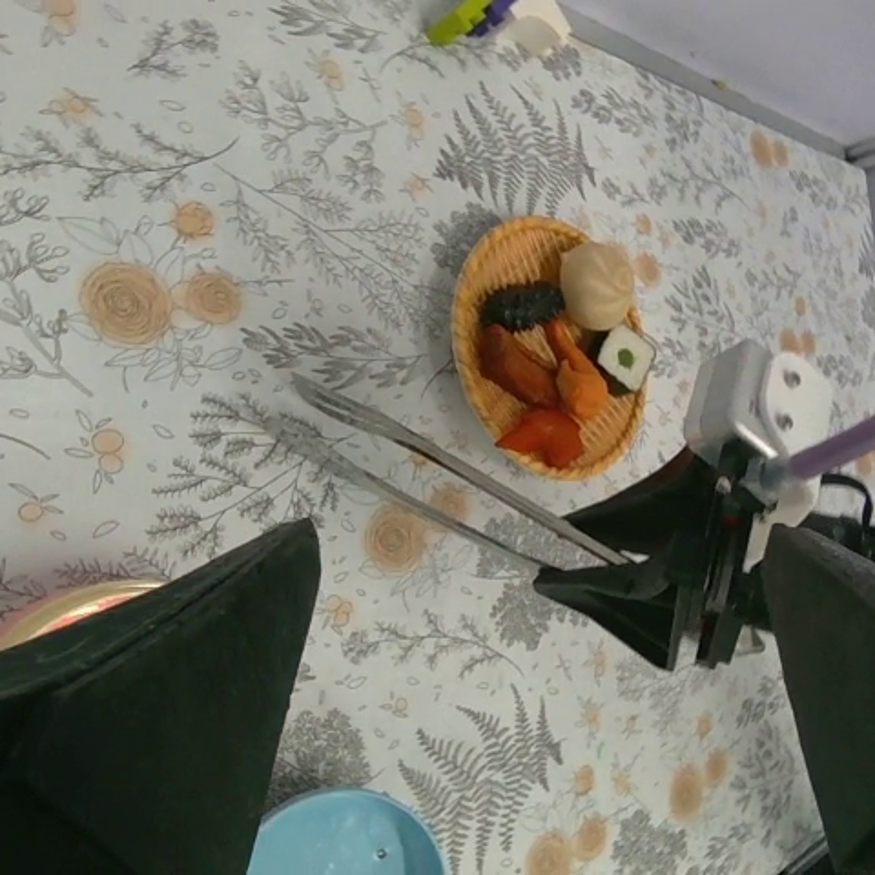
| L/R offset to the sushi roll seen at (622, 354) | right 2.0 in |
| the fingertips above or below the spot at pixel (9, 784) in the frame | above |
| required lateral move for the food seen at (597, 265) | right |
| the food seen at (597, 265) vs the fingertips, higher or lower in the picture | higher |
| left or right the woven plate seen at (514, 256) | left |
